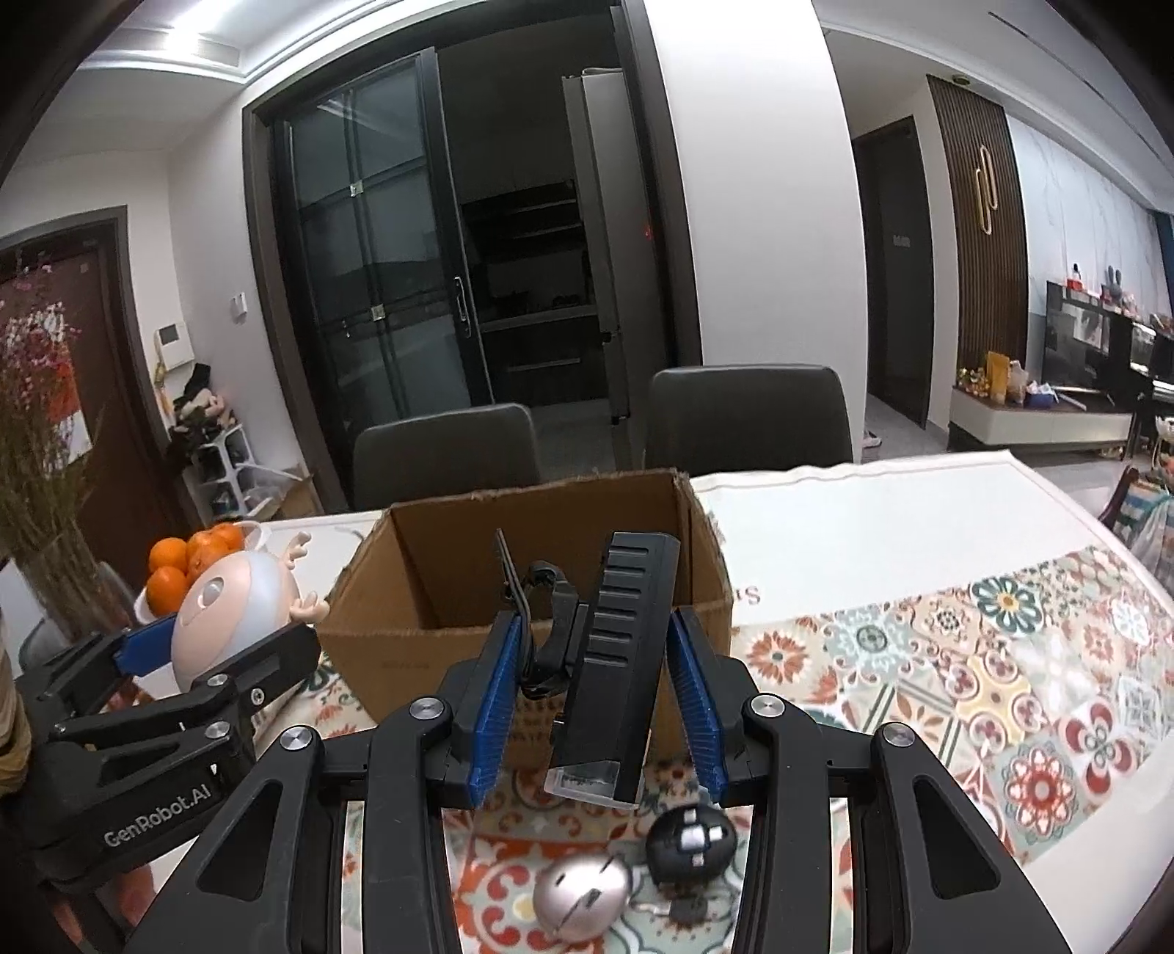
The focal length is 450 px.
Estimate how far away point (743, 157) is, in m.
0.989
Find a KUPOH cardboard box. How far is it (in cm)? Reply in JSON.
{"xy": [417, 601], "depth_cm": 35.4}
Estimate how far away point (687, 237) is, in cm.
113.6
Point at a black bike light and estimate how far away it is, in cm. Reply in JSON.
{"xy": [601, 726], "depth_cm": 9.2}
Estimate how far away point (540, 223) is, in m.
2.775
